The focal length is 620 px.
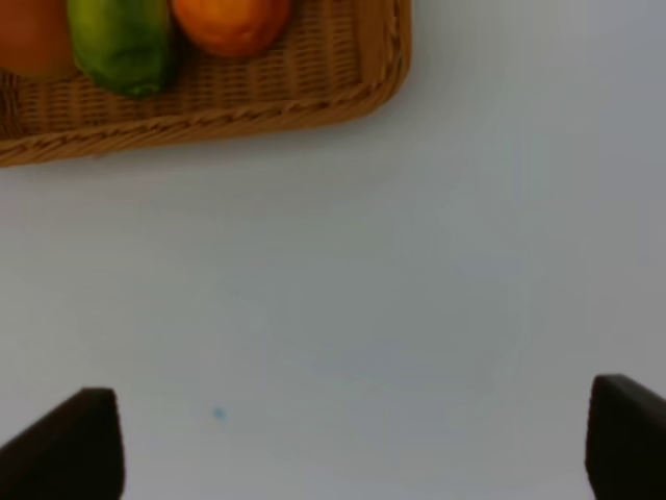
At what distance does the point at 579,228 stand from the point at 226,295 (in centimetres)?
22.1

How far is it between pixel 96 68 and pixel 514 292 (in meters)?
0.28

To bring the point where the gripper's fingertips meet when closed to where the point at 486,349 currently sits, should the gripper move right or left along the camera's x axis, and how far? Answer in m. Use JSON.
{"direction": "right", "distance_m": 0.087}

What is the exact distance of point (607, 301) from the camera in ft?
1.21

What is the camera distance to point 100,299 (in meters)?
0.41

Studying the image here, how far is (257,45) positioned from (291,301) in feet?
0.52

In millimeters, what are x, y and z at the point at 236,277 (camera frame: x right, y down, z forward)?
(-60, 15, 401)

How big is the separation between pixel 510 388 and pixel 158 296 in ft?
0.74

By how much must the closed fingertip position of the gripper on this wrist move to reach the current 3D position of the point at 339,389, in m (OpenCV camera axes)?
(0.001, 0.051, 0.259)

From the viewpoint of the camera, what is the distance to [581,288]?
1.221 feet

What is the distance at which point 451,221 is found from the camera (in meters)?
0.39

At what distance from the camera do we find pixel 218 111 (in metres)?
0.36

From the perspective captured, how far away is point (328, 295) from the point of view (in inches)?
15.40

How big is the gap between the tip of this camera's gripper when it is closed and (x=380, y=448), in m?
0.26

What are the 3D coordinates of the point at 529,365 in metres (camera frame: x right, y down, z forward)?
(0.115, 0.065, 0.367)

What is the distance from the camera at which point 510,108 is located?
39.9 cm

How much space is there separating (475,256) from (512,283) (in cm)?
2.7

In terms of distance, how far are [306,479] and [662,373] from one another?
0.21 meters

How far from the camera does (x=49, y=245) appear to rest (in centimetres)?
42.2

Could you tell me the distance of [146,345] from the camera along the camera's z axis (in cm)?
40.0

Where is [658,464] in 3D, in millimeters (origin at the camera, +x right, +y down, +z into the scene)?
(49, 32, 95)

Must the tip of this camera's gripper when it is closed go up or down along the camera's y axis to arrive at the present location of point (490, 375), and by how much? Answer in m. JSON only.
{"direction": "down", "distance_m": 0.040}
